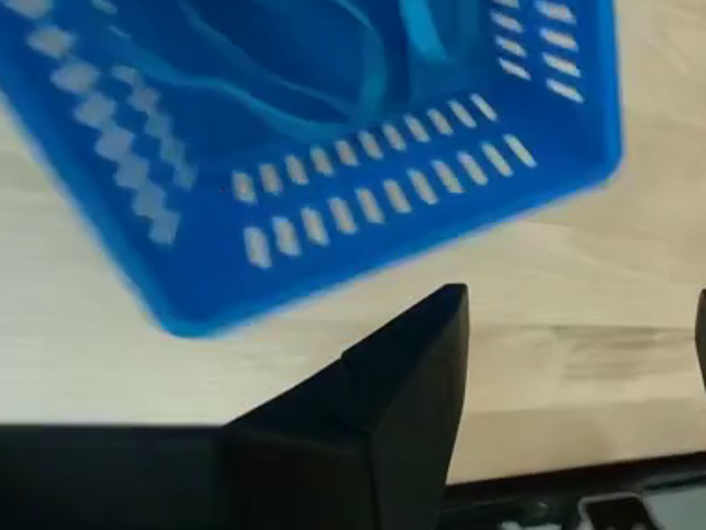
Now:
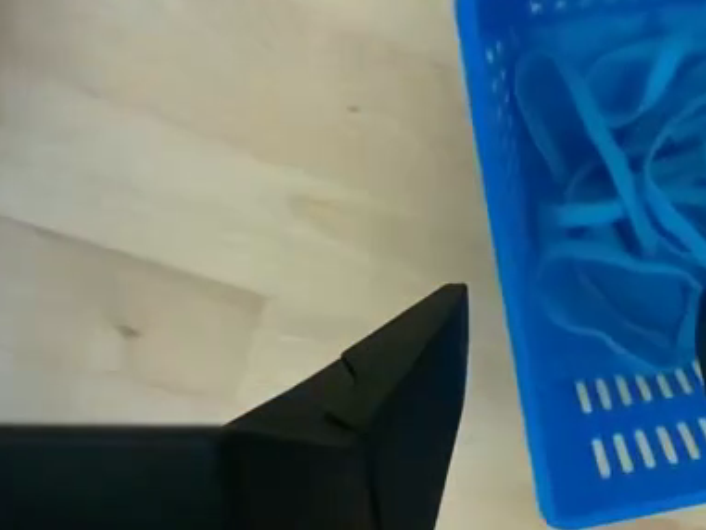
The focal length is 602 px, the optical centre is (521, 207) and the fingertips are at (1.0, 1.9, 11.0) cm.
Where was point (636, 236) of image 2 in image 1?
out of view
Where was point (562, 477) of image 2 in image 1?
[182, 279]
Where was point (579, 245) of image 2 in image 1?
out of view
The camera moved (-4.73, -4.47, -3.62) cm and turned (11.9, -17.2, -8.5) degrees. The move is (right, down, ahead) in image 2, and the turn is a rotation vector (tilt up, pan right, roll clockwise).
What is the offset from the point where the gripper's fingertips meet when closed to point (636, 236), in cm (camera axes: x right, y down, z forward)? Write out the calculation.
In image 1: out of view, so can't triangulate
Depth by eye ≈ 20.3 cm
Right of the camera = (x − centre x) × depth ÷ focal length = (636 − 521) × 20.3 ÷ 602 = 3.9 cm
Down from the camera = (y − centre y) × depth ÷ focal length = (236 − 207) × 20.3 ÷ 602 = 1.0 cm
From the fingertips = (right, down, depth) − fingertips = (3.9, 1.0, 20.3) − (1.0, 1.9, 11.0) = (2.9, -0.9, 9.3) cm
Between the fingers? no
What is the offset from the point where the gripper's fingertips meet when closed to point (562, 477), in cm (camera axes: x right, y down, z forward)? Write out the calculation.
In image 1: (182, 279)
Lens distortion: small
With the camera's turn undone = (182, 279) rotated by (-11.9, 17.2, 8.5) degrees = (368, 360)
Disparity in x = 368 − 562 = -194 px
Pixels from centre = 368 − 521 = -153 px
Depth = (focal length × move right − pixels from centre × move ahead) ÷ disparity = (602 × (-4.73) − (-153) × (-3.62)) ÷ (-194) = (-2847.46 − 553.86) ÷ (-194) = -3401.32 ÷ (-194) = 17.5 cm
Right of the camera = (x − centre x) × depth ÷ focal length = (562 − 521) × 17.5 ÷ 602 = 1.2 cm
Down from the camera = (y − centre y) × depth ÷ focal length = (477 − 207) × 17.5 ÷ 602 = 7.8 cm
From the fingertips = (right, down, depth) − fingertips = (1.2, 7.8, 17.5) − (1.0, 1.9, 11.0) = (0.2, 5.9, 6.5) cm
Between the fingers? no
